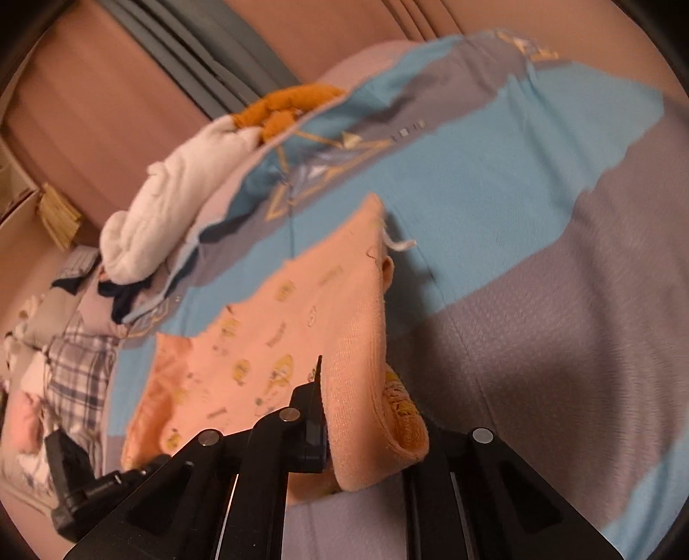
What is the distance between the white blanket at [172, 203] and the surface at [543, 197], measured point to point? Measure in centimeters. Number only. 65.3
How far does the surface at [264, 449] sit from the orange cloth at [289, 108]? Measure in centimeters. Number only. 73.0
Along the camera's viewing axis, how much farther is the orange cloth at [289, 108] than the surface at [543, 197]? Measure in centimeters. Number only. 39.6
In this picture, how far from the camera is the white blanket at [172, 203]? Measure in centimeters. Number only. 48.9
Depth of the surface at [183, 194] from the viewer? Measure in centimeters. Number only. 49.8
